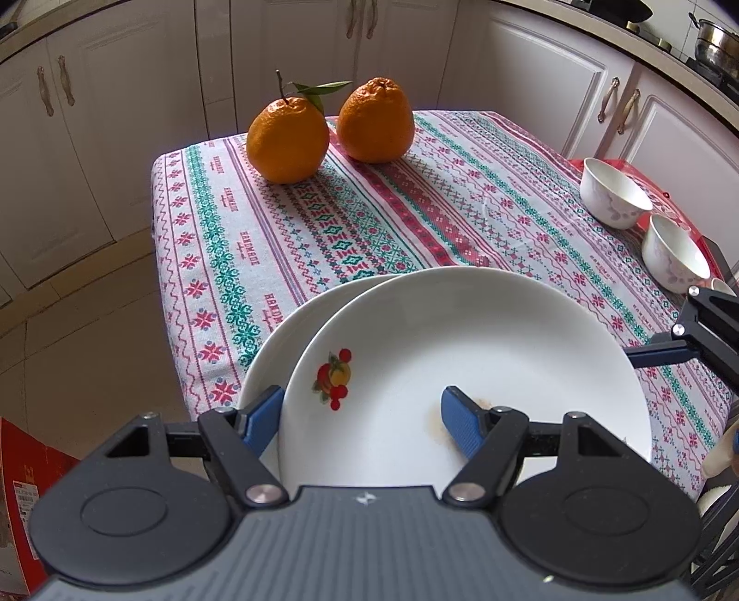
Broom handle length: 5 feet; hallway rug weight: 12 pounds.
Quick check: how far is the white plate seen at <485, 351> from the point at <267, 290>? approx. 0.148 metres
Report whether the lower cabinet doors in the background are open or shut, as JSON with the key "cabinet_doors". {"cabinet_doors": "shut"}
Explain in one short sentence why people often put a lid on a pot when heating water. A lid traps heat, so the water boils faster.
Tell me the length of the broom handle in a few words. 5 feet
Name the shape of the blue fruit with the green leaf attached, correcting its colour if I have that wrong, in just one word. Orange
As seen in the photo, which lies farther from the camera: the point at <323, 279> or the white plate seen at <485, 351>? the point at <323, 279>
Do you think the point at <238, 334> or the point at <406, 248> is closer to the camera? the point at <238, 334>
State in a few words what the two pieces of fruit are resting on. The patterned tablecloth
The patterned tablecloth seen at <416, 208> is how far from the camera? approx. 0.305 metres
